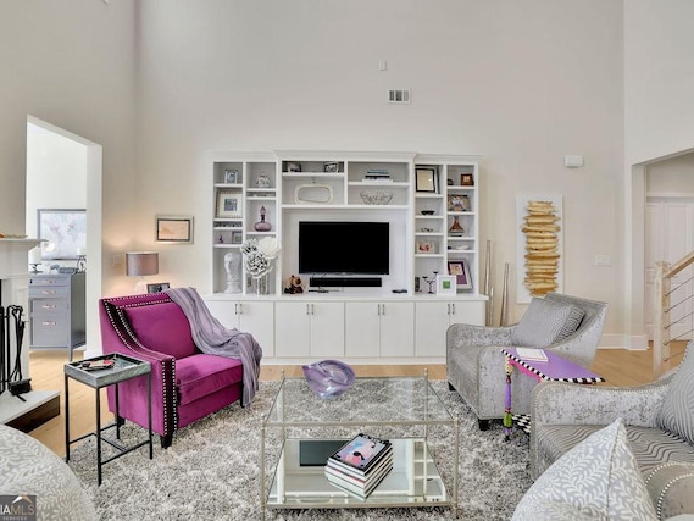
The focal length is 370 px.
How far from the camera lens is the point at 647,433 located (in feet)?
5.13

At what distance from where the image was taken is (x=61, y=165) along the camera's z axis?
4.71 metres

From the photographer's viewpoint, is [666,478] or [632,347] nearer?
[666,478]

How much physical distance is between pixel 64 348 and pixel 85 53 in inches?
121

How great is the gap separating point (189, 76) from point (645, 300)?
6321mm

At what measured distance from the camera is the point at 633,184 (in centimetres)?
453

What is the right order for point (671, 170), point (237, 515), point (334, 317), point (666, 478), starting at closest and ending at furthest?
point (666, 478) → point (237, 515) → point (334, 317) → point (671, 170)

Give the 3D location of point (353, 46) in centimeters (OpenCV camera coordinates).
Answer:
(8, -260, 449)

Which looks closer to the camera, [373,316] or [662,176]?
[373,316]

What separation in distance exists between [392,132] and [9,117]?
142 inches

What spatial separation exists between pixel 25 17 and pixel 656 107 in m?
6.22

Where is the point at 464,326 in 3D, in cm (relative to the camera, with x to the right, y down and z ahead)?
(100, 56, 315)

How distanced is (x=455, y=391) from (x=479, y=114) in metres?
3.33

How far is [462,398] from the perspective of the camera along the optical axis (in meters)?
2.88

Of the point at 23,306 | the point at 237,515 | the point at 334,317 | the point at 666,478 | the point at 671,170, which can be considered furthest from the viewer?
the point at 671,170

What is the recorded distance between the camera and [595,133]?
4640mm

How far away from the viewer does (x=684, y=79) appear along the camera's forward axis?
150 inches

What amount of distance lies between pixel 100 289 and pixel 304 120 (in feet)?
9.86

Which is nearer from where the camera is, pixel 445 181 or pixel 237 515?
pixel 237 515

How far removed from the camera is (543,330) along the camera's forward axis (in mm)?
2723

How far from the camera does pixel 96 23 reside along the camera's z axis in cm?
386

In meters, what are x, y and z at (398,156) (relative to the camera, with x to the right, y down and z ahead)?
(0.58, -1.16, 4.13)

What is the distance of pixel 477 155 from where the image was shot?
425 centimetres
